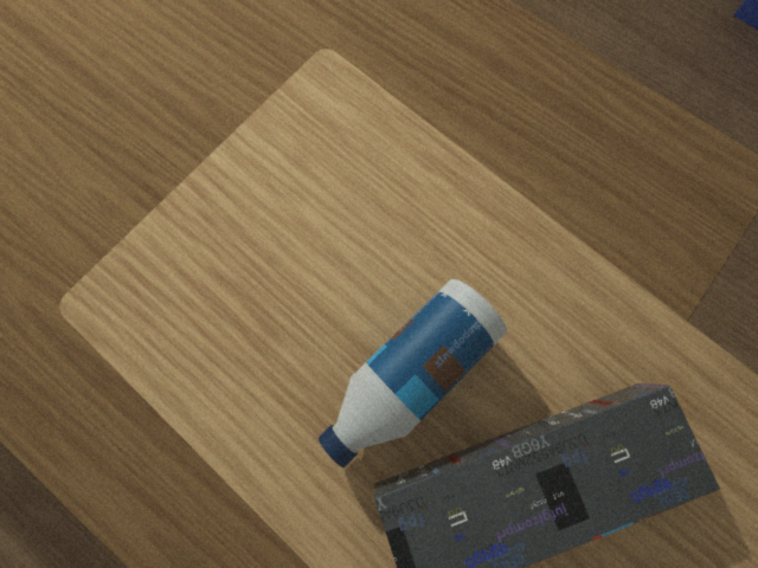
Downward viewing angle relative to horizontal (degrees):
78
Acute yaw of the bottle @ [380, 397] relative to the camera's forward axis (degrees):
49
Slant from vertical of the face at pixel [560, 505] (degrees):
90
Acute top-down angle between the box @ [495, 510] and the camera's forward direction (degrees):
74
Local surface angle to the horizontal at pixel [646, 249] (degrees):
0
